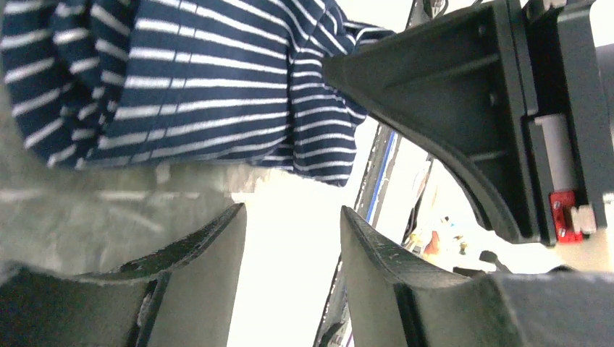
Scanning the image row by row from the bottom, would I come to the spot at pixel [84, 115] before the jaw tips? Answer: no
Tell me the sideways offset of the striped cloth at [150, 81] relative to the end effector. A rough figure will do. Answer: 3 cm left
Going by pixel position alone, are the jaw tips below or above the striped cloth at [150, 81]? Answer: below
